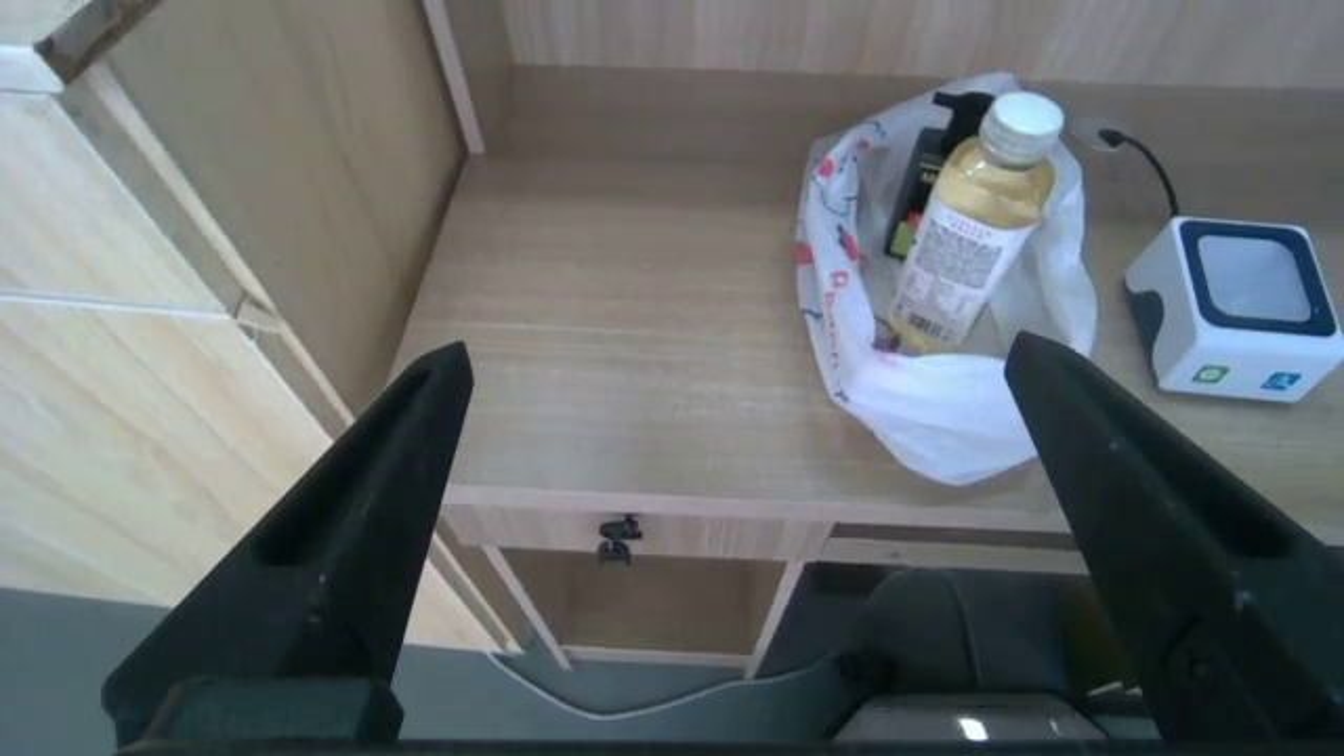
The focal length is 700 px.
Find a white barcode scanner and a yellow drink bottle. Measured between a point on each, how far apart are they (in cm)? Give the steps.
White barcode scanner: at (1240, 305), depth ~ 44.1 cm
Yellow drink bottle: at (971, 221), depth ~ 40.4 cm
Offset in the image plane ~ 19.4 cm
Depth offset = 44.1 - 40.4 = 3.7 cm
Distance = sqrt(offset in the image plane**2 + depth offset**2) = sqrt(19.4**2 + 3.7**2) = 19.7 cm
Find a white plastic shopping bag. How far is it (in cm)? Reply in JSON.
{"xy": [948, 400], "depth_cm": 38.6}
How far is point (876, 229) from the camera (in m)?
0.553
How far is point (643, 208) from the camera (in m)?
0.573
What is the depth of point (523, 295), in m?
0.521
